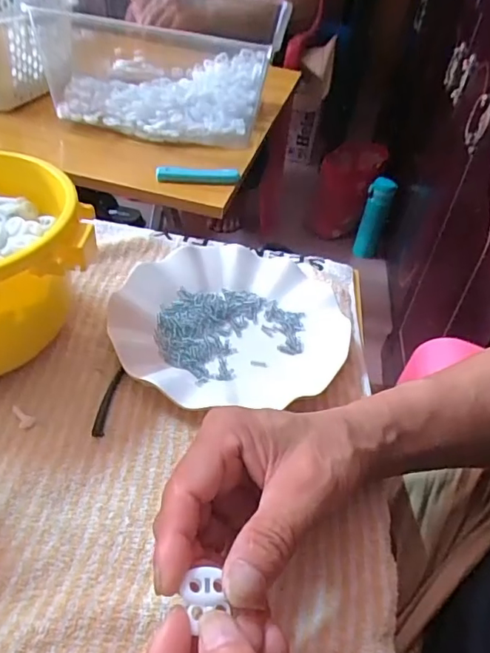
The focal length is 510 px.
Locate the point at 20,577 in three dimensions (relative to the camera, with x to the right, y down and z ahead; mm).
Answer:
(-116, 129, 265)

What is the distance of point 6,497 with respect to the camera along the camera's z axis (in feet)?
0.969

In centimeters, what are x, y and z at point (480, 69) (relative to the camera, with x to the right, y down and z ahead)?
(46.0, -50.2, 100.5)

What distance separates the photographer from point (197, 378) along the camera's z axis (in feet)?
1.220

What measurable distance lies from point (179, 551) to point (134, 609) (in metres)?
0.067

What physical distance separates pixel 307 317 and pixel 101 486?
0.690ft

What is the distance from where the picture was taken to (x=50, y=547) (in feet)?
0.913

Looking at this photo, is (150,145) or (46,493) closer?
(46,493)

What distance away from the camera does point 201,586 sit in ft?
0.711

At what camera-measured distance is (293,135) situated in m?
1.762

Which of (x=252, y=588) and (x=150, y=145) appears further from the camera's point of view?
(x=150, y=145)

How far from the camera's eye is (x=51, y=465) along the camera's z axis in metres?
0.313

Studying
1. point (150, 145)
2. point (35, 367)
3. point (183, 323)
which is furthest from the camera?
point (150, 145)

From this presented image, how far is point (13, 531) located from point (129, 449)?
0.257 ft

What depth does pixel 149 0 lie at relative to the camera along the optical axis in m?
0.964

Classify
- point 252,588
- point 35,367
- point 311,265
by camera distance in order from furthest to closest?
point 311,265 → point 35,367 → point 252,588

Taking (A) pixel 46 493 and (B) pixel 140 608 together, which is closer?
(B) pixel 140 608

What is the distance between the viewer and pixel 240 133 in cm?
71.6

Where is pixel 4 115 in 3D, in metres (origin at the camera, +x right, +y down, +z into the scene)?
(-0.316, -0.277, 0.678)

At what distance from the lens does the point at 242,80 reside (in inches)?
31.51

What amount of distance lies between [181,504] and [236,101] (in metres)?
0.659

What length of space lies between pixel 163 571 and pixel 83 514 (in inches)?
3.93

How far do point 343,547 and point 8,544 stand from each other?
0.606ft
